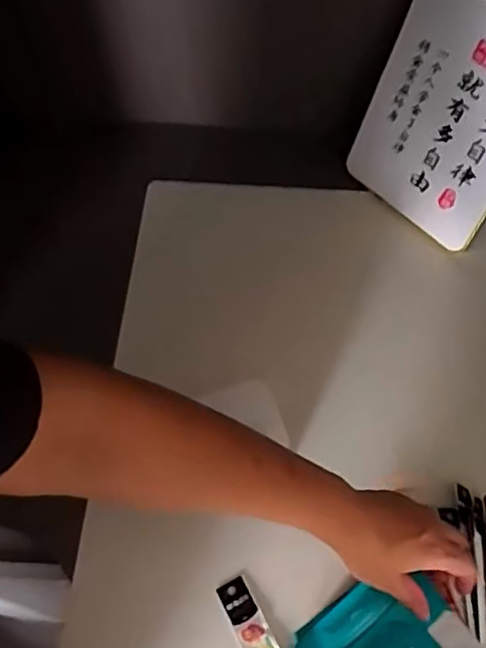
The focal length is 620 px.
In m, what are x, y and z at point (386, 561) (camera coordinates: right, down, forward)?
(0.109, 0.181, 0.461)

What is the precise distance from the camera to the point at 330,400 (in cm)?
84.4

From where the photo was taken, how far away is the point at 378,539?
1.481 ft

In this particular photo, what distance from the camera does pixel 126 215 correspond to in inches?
41.57

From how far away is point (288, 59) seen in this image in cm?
79.6

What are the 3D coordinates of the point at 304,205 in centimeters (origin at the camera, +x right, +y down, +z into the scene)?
(8.1, -15.3, 81.7)

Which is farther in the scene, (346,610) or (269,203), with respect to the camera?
(269,203)

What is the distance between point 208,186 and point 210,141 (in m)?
0.153

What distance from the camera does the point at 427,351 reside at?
2.639ft

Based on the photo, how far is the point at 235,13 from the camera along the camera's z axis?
720 millimetres

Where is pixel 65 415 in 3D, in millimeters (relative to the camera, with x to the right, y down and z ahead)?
(-94, 49, 337)

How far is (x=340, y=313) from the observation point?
86.8 cm

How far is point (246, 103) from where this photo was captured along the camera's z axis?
0.895 metres

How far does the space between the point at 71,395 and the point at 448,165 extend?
0.527m

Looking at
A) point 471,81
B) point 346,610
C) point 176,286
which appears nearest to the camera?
point 346,610

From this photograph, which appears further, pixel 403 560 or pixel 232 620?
pixel 232 620

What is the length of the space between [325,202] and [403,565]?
19.21 inches

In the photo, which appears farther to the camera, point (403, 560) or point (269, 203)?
point (269, 203)

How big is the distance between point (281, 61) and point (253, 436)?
21.84 inches

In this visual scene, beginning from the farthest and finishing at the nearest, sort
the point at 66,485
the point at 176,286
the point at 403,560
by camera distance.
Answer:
the point at 176,286, the point at 403,560, the point at 66,485

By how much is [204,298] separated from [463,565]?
0.529 meters

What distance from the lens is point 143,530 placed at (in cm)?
58.2

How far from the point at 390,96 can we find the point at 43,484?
571 mm
